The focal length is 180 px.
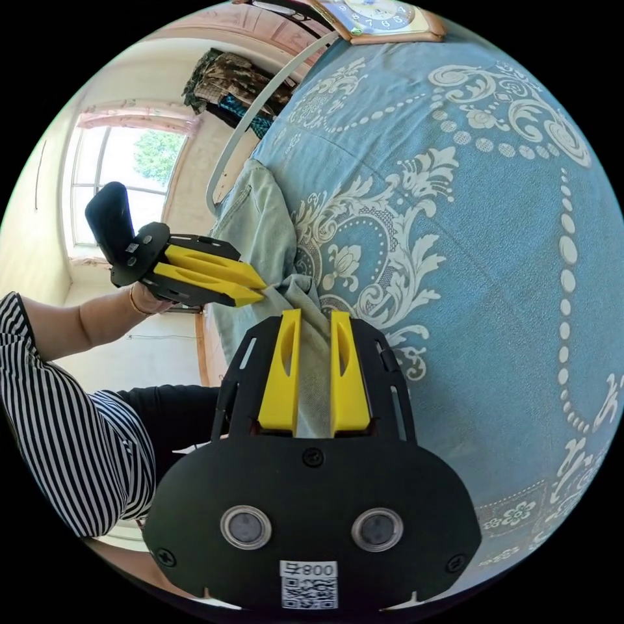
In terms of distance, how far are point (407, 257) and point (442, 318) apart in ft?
0.14

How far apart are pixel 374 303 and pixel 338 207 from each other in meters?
0.09

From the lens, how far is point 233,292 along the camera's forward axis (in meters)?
0.14

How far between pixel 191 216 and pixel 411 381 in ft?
7.89

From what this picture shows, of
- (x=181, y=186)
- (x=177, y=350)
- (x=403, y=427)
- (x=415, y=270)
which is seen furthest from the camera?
(x=177, y=350)

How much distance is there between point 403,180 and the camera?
96mm

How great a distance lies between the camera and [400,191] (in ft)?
0.32

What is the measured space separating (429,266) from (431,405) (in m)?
0.08

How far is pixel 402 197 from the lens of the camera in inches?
3.83

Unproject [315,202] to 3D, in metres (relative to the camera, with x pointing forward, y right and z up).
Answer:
(0.159, 0.002, 0.114)

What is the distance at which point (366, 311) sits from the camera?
0.12 meters

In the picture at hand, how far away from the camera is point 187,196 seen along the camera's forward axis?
1.39 m

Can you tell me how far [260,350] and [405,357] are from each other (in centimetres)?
8.2

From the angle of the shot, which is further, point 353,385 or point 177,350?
point 177,350

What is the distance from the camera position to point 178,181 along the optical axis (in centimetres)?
119.8

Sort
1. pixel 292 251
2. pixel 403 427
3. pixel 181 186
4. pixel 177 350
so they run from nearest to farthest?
pixel 403 427, pixel 292 251, pixel 181 186, pixel 177 350

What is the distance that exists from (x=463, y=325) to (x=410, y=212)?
0.246 ft

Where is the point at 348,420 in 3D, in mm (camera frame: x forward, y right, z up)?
(60, 13, -38)

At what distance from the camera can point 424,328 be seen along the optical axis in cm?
9.0

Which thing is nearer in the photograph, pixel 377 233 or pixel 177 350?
pixel 377 233

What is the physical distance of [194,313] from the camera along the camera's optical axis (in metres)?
2.50

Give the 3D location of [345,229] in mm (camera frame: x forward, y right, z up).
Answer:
(133, 25, 69)

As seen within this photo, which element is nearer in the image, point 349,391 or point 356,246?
point 349,391
